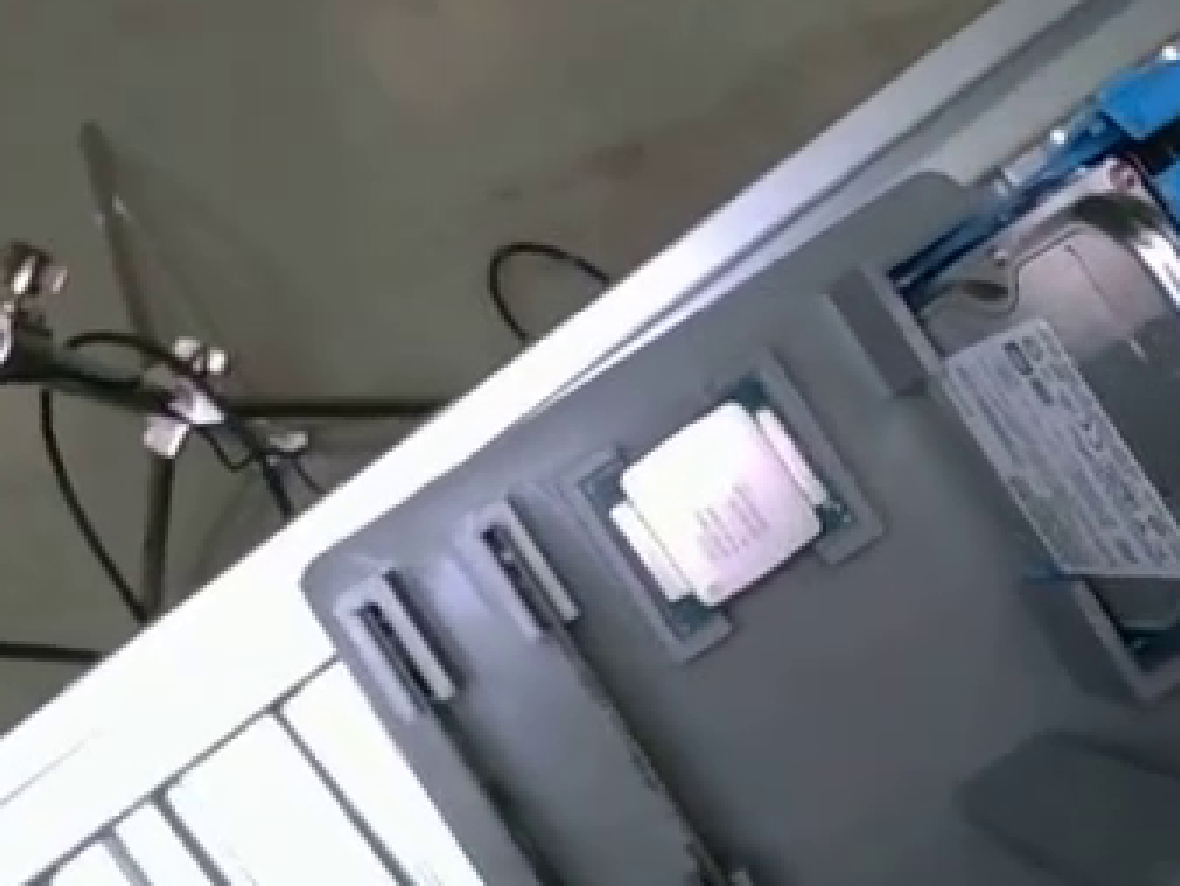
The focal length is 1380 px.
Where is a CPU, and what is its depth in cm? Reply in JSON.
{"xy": [716, 506], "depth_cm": 35.3}
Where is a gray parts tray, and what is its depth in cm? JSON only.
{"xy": [954, 656], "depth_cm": 36.6}
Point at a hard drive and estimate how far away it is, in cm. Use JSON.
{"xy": [1164, 428], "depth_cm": 25.2}
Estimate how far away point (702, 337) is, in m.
0.368
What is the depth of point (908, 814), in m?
0.363
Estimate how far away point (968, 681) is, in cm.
36.6
